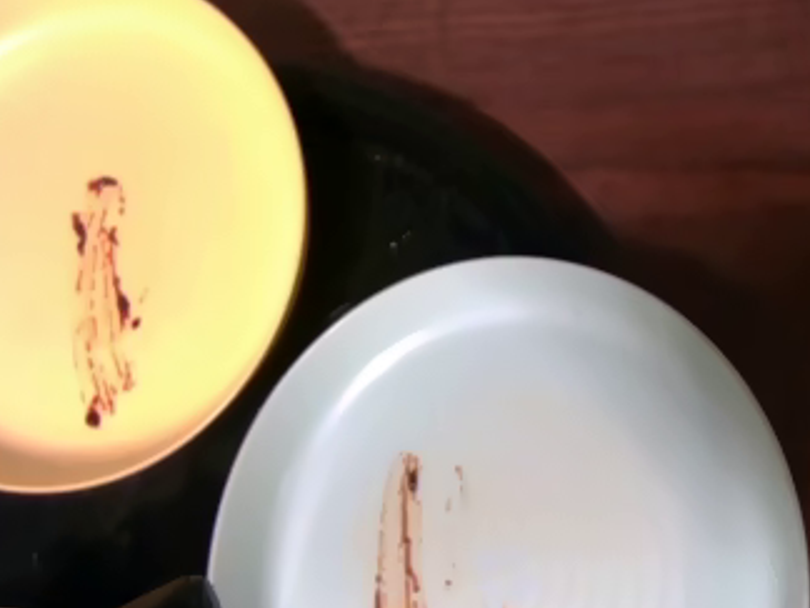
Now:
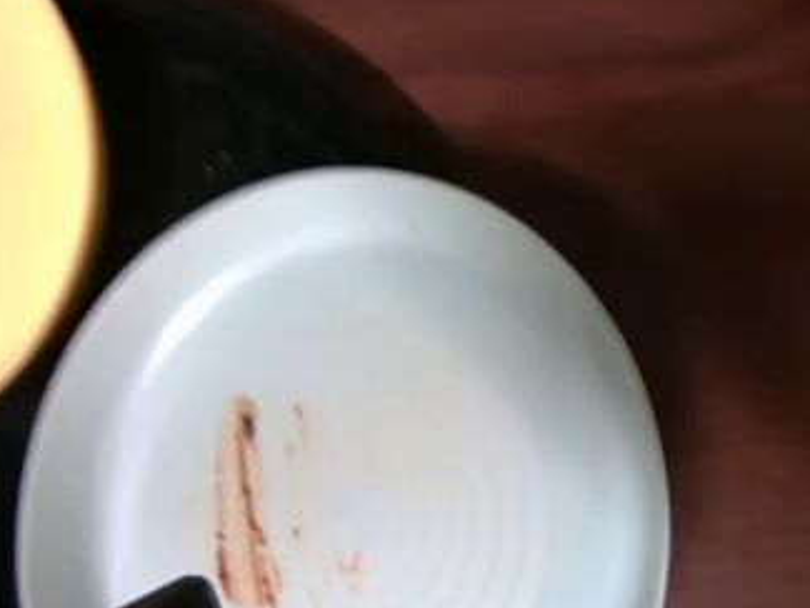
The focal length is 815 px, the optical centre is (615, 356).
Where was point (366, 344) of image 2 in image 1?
[525, 414]
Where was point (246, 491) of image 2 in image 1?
[406, 541]
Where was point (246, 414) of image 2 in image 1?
[412, 470]
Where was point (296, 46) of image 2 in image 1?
[478, 140]
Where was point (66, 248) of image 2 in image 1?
[275, 308]
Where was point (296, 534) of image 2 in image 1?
[448, 584]
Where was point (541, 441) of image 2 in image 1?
[683, 519]
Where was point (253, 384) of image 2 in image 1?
[420, 443]
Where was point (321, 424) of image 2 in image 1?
[478, 484]
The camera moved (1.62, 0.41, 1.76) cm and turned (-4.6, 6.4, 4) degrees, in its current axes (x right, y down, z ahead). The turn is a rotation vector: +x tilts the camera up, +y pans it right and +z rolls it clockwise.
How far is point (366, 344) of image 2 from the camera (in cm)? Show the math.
Same point in image 1: (525, 414)
Lens distortion: small
Corrected for the turn = (525, 414) rotated by (4.6, -6.4, -4) degrees = (434, 358)
Parallax in x = 434 - 366 = 68 px
Pixels from centre = 434 - 615 = -181 px
Depth = (focal length * move right - pixels from centre * move ahead) / parallax = (815 * 1.62 - (-181) * 1.76) / 68 = (1320.3 - (-318.56)) / 68 = 1638.86 / 68 = 24.1 cm
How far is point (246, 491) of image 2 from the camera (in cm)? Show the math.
Same point in image 1: (406, 541)
Lens distortion: small
Corrected for the turn = (406, 541) rotated by (4.6, -6.4, -4) degrees = (322, 496)
Parallax in x = 322 - 246 = 76 px
Pixels from centre = 322 - 615 = -293 px
Depth = (focal length * move right - pixels from centre * move ahead) / parallax = (815 * 1.62 - (-293) * 1.76) / 76 = (1320.3 - (-515.68)) / 76 = 1835.98 / 76 = 24.2 cm
